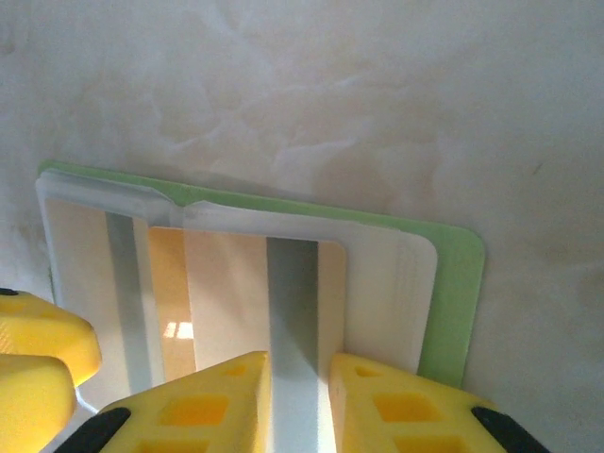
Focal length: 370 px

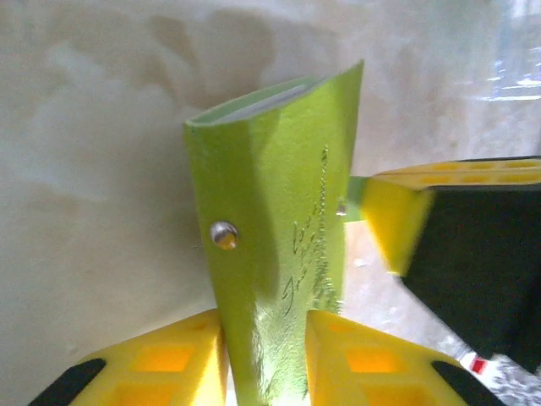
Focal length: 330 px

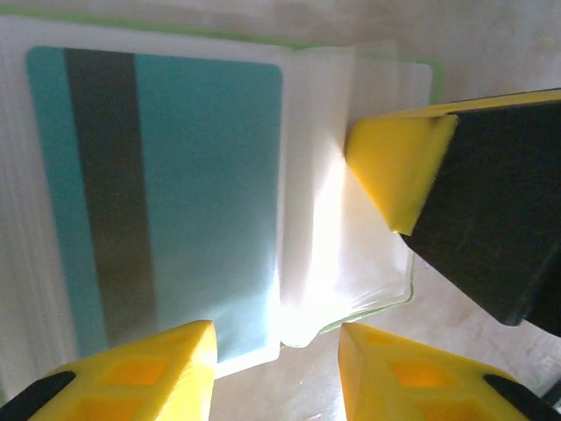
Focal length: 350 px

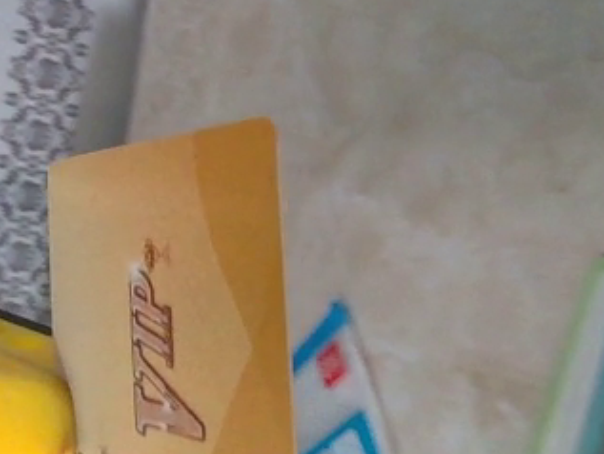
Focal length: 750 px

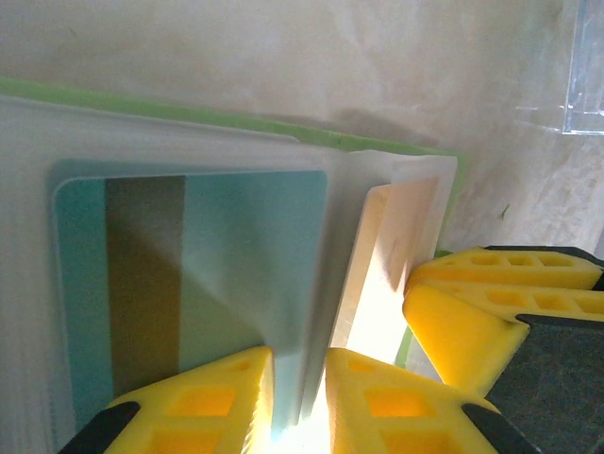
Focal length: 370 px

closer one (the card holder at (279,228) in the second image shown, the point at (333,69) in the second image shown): the card holder at (279,228) in the second image shown
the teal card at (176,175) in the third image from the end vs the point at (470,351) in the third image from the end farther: the point at (470,351) in the third image from the end
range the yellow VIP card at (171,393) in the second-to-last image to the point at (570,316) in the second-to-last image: 17.2 cm
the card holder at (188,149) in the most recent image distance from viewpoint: 6.7 cm
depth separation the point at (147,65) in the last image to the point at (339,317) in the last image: 5.2 cm
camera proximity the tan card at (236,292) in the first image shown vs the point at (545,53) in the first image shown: the point at (545,53) in the first image shown
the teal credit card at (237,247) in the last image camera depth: 7.8 cm
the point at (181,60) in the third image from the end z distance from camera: 8.4 cm
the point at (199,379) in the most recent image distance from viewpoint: 7.3 cm
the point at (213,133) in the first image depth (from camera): 9.9 cm
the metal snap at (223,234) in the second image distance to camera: 6.9 cm
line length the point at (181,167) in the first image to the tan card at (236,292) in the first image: 4.0 cm
